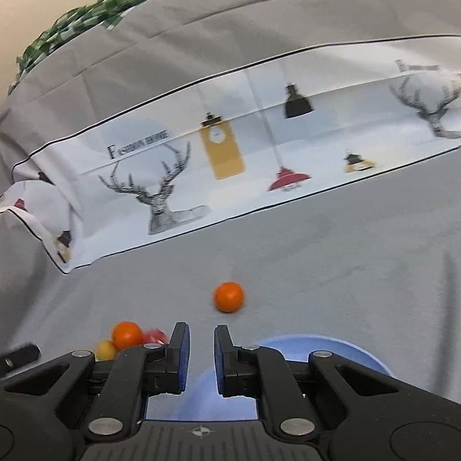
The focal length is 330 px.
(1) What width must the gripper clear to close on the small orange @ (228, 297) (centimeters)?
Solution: 3.7 cm
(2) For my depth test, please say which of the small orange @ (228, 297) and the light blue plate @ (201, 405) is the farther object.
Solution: the small orange
